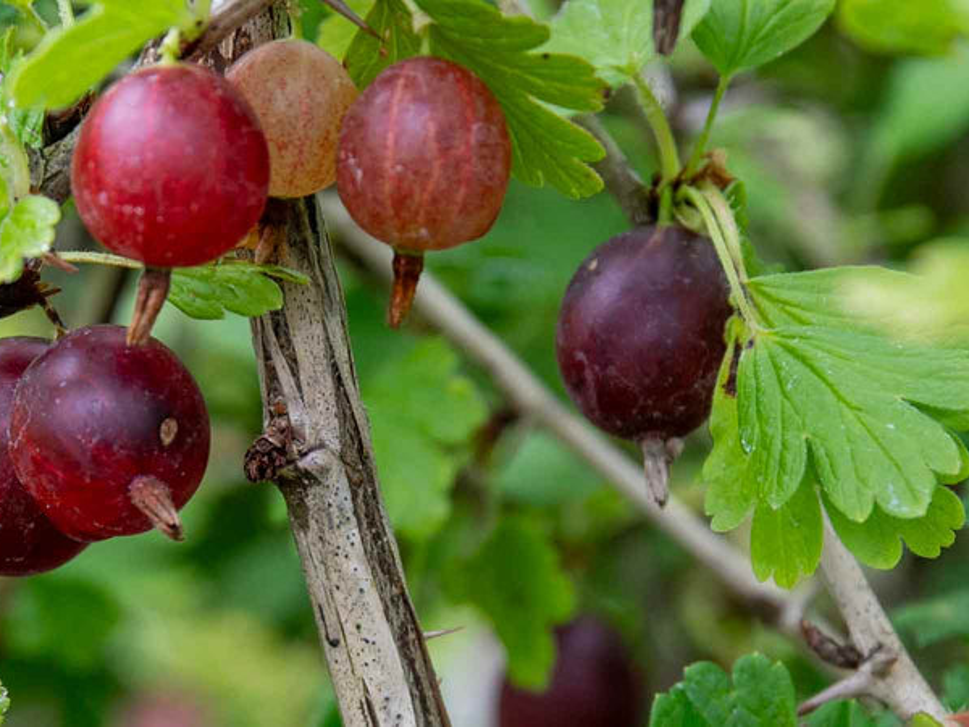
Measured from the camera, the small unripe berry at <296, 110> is 19 cm away.
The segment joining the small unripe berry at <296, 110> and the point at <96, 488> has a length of 4 cm.
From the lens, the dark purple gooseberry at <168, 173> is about 17 cm away.
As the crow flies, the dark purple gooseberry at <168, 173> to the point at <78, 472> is 3 cm.
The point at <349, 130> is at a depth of 19 cm.
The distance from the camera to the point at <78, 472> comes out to 18 cm.
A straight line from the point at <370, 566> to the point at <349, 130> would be 4 cm long.
